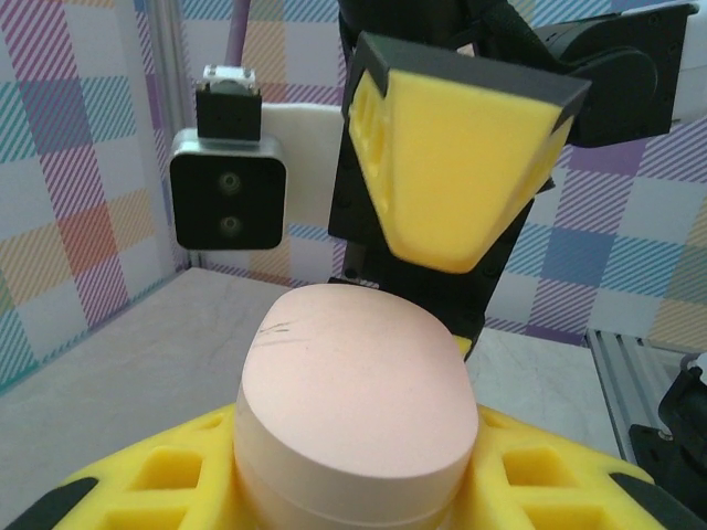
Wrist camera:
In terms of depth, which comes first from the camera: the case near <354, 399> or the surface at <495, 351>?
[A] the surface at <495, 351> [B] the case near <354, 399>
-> B
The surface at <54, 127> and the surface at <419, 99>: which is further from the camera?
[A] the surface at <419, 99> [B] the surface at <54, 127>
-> B
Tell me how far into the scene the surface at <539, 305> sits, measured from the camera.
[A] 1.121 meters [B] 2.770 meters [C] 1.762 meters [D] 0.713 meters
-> D
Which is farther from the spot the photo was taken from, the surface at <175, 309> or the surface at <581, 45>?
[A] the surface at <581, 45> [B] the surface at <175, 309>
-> B
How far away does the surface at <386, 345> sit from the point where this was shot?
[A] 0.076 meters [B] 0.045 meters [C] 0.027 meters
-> A
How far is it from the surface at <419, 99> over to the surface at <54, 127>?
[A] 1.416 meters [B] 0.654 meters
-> B
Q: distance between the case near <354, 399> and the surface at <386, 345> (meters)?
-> 0.015 meters
